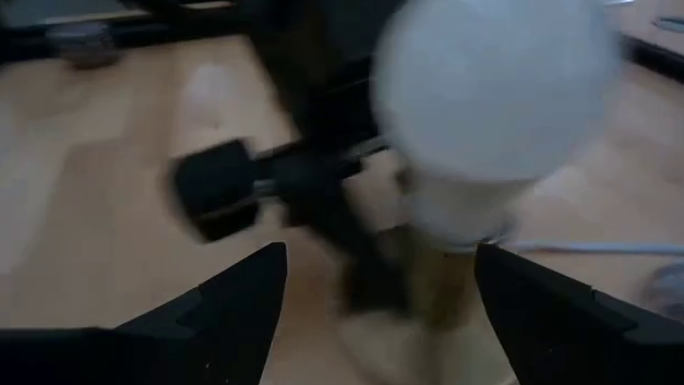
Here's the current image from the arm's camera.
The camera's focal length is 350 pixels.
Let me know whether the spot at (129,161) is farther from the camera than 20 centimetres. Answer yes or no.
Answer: yes
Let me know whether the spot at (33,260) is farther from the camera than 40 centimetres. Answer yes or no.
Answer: no
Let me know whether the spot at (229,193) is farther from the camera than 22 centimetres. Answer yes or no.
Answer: no
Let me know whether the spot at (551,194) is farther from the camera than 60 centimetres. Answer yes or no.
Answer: no
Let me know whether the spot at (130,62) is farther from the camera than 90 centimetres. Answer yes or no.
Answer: no
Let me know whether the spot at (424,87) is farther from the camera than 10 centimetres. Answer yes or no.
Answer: no
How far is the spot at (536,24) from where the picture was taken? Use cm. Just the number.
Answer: 7.6
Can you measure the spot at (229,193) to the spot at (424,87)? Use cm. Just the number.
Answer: 9.7
